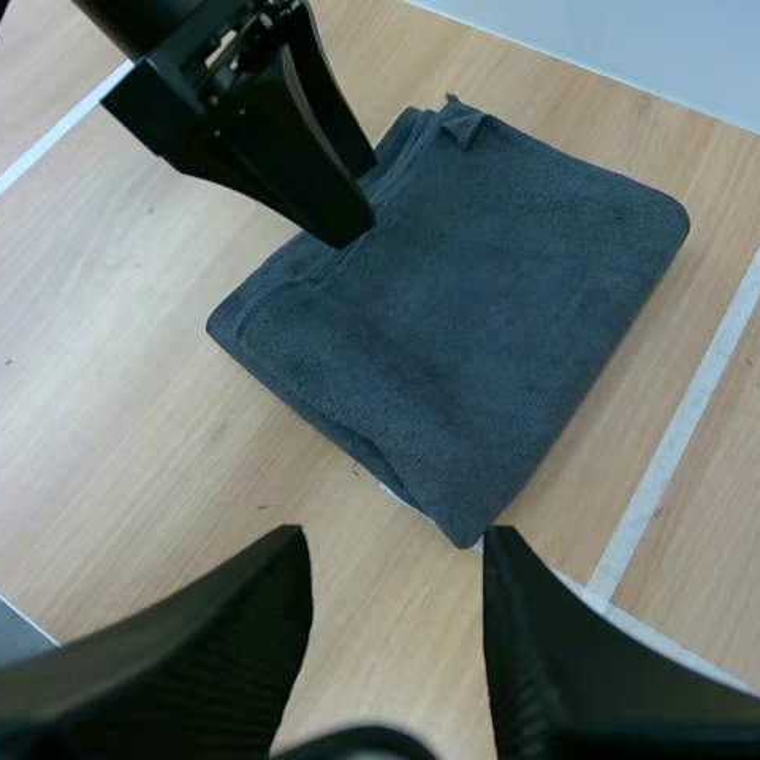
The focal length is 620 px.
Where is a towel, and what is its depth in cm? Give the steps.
Position in the image: (440, 344)
Opposite edges: (334, 441), (571, 156)
Size in pixels = sqrt((571 - 334)^2 + (441 - 156)^2) = 371 px
True size: about 20.6 cm
Depth = focal length * true size / size in pixels = 620 * 20.6 / 371 = 34.4 cm
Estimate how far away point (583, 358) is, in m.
0.309
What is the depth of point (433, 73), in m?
0.414
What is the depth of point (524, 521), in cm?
29.6
